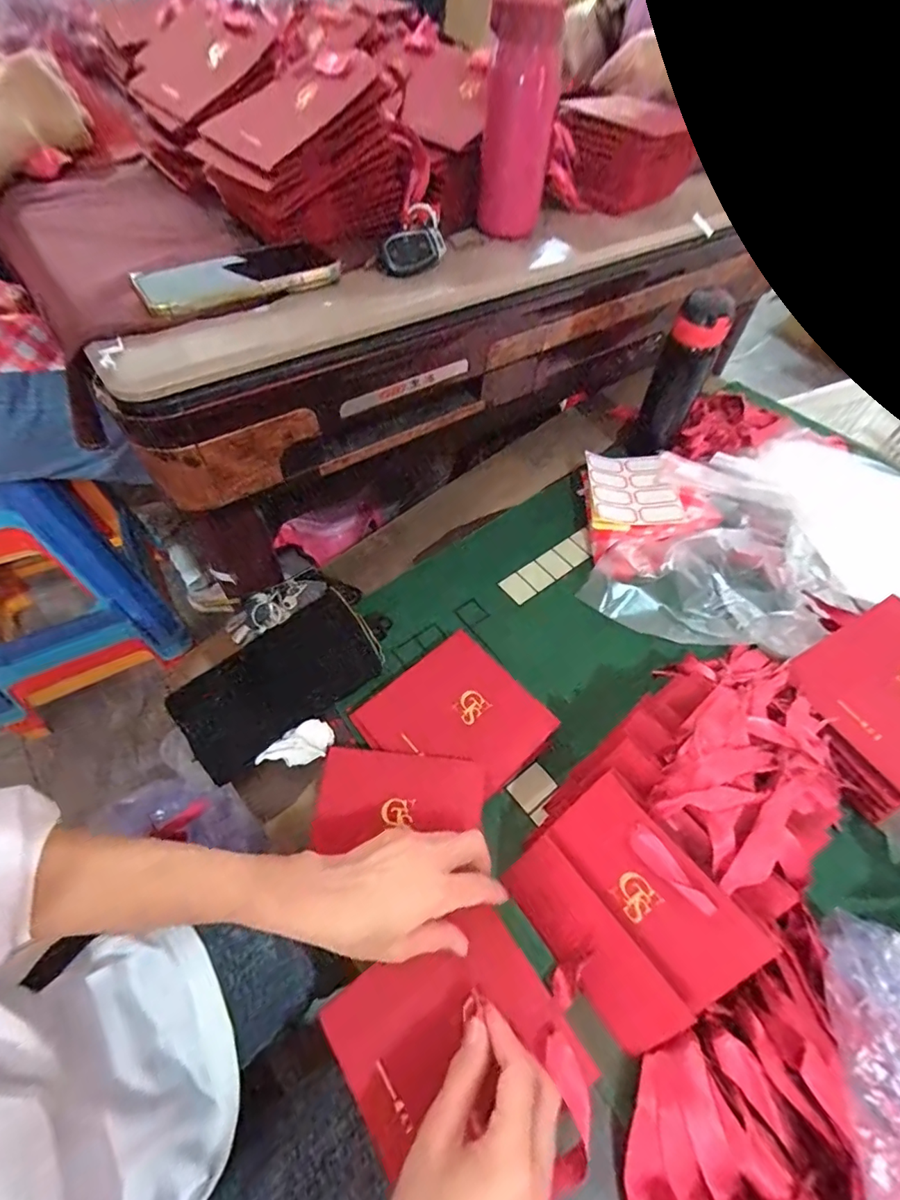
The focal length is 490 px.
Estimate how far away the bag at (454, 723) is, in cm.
47.1
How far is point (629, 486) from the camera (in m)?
0.639
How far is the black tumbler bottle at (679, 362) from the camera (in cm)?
63.7
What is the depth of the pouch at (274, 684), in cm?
49.9
